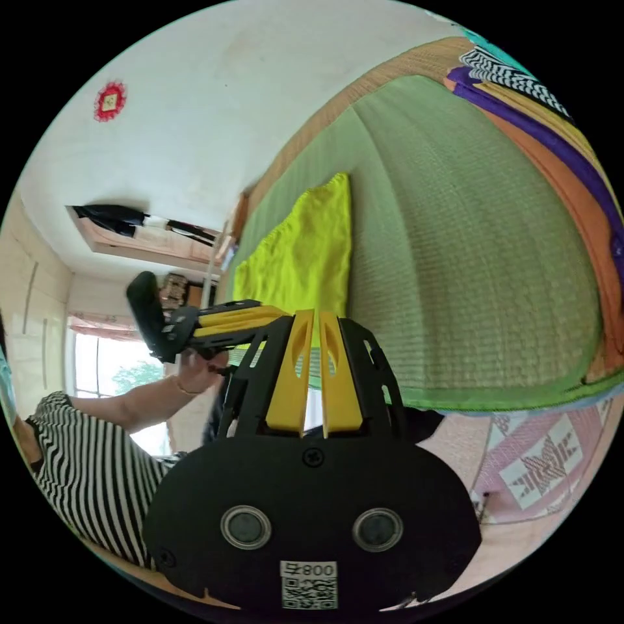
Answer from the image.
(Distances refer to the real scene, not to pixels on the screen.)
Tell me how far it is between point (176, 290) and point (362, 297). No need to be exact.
3628 mm
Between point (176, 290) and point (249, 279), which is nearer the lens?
point (249, 279)
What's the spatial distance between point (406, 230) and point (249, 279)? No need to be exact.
778 mm
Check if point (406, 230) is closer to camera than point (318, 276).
yes
